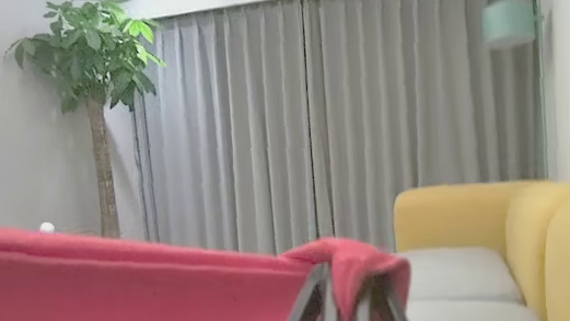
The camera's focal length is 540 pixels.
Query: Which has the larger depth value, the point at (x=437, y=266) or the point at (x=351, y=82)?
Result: point at (x=351, y=82)
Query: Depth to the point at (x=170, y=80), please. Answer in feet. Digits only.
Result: 14.0
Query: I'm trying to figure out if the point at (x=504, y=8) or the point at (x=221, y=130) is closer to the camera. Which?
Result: point at (x=504, y=8)
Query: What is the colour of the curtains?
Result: Grey
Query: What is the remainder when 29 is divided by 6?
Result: The remainder is 5.
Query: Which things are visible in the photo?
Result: The photo shows a piece of fabric held by a gripper, a sofa, closed curtains and a potted-style tree with green leaves.
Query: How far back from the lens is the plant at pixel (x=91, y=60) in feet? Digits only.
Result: 11.2
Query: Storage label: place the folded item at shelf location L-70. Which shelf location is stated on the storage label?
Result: L-70
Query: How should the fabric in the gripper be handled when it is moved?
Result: Hold it securely and avoid snagging it.
